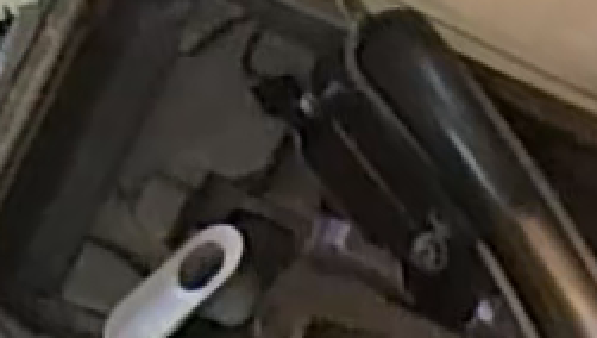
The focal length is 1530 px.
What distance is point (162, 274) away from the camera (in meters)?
0.601

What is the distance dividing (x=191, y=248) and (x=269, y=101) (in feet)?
0.217

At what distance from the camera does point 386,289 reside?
589mm

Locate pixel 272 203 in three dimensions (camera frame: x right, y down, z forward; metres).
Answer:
(-0.010, 0.014, 0.612)

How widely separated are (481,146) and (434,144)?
19mm

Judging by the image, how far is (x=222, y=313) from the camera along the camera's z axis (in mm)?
599

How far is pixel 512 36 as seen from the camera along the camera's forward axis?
61.4 centimetres

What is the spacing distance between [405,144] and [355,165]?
22 millimetres

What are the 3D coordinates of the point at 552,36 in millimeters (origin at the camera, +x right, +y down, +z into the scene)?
(101, -52, 608)

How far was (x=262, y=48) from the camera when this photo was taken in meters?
0.626

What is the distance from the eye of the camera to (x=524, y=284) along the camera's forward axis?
0.571m

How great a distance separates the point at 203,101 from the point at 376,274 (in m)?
0.104

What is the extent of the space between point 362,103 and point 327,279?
0.229 ft

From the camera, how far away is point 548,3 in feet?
1.999

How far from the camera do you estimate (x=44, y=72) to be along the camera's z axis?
605mm

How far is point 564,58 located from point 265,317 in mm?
157

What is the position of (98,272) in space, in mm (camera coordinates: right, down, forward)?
(-80, 42, 615)

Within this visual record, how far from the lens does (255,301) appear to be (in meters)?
0.601
